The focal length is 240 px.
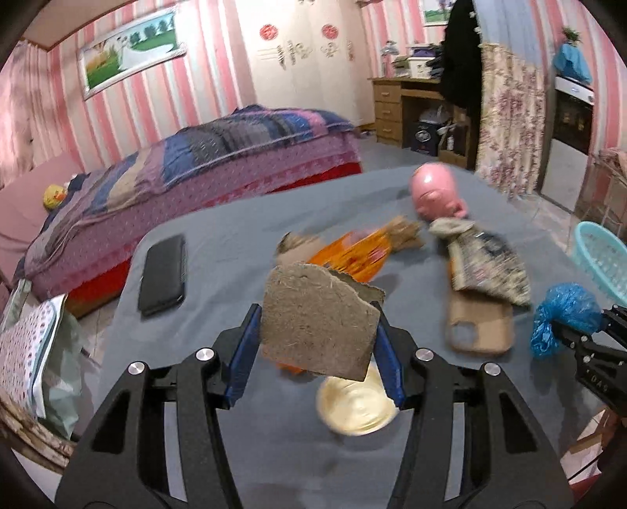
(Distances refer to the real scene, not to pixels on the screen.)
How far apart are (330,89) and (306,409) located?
299.4cm

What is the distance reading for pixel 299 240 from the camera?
29.8 centimetres

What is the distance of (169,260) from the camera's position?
33.3 cm

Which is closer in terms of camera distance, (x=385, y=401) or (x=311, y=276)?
(x=311, y=276)

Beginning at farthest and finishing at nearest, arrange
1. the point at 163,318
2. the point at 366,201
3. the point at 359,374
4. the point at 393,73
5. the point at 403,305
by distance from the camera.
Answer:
the point at 393,73
the point at 366,201
the point at 163,318
the point at 403,305
the point at 359,374

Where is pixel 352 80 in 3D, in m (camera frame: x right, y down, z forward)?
(0.483, -2.084, 2.444)

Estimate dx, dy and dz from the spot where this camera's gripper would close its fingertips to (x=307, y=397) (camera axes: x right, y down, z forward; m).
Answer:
(-0.005, 0.094, 0.051)

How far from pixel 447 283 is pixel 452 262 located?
0.081ft

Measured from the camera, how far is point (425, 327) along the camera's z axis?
0.215 meters

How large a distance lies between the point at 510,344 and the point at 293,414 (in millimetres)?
217

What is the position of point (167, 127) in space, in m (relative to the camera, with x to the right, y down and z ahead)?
(-1.712, -1.429, 2.209)

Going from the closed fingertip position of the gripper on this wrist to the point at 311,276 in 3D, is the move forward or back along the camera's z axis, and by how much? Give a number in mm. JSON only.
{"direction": "back", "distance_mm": 21}

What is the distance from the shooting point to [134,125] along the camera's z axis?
194.5cm

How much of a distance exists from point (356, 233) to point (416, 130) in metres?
2.274

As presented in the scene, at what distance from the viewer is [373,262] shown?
0.863 feet

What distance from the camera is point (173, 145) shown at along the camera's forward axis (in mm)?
1304

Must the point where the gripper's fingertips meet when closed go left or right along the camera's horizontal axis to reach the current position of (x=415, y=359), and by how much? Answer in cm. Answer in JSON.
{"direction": "right", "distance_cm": 3.4}

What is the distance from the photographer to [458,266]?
225 millimetres

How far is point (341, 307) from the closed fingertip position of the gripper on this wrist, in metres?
0.030

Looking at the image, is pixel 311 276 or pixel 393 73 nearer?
pixel 311 276

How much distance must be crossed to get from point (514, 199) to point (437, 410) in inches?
71.80

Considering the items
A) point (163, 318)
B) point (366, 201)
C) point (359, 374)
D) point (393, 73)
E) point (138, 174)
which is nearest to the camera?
point (359, 374)

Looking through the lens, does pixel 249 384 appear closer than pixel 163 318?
Yes

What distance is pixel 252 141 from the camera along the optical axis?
1.034 metres

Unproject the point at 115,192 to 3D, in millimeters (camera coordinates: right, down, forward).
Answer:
(-936, -271, 838)

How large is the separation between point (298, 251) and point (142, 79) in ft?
10.141

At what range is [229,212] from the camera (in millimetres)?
436
